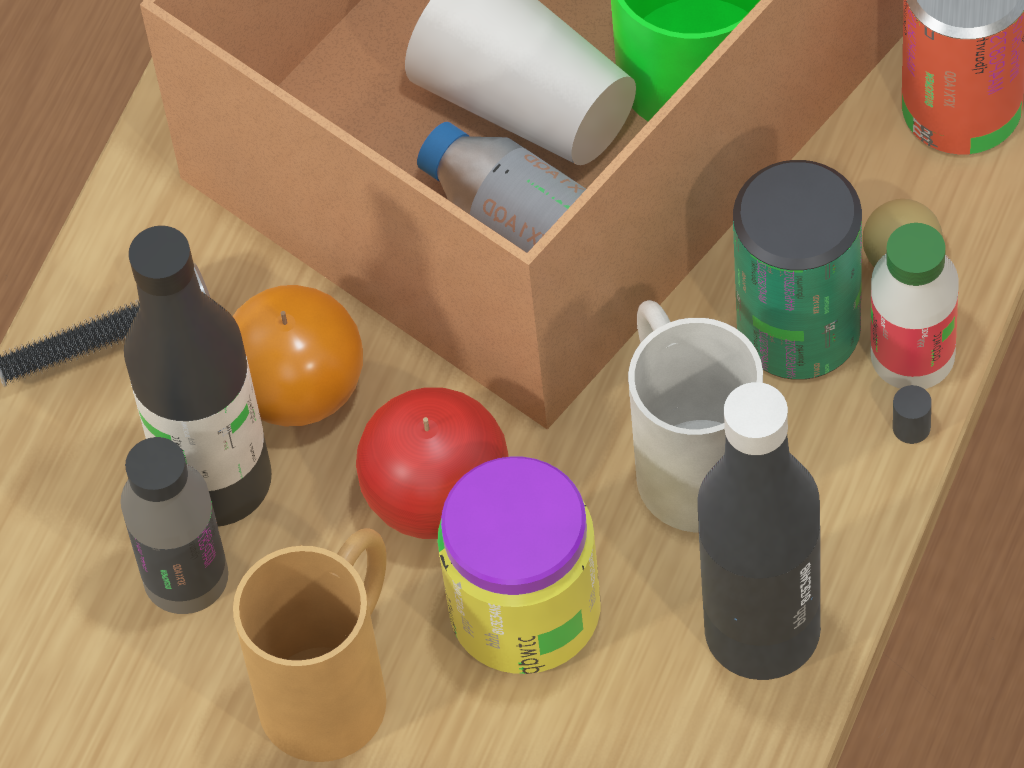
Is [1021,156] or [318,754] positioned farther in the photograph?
[1021,156]

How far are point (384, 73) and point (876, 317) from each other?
33.4 cm

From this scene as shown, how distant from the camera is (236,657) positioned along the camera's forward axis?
7.756 ft

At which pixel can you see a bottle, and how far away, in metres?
[914, 309], 2.347 metres

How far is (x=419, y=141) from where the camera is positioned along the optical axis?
2.509m

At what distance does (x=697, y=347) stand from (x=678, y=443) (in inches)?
2.59

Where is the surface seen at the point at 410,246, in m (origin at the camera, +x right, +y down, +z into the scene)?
(-0.052, -0.071, 2.358)

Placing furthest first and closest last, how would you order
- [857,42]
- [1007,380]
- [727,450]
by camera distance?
[1007,380] > [857,42] > [727,450]

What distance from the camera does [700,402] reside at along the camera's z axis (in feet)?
7.856

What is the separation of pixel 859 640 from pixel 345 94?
1.434ft

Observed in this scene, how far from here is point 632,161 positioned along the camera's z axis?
2.306 meters

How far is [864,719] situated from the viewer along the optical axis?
126.01 inches

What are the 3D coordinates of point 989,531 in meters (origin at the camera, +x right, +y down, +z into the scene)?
(0.342, 0.106, 3.267)

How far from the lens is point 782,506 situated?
7.223 ft

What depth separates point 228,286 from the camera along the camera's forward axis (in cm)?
247.4

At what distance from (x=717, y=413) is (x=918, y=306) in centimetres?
12.8

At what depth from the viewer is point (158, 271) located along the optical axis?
7.253ft

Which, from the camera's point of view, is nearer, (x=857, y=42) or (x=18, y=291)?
(x=857, y=42)
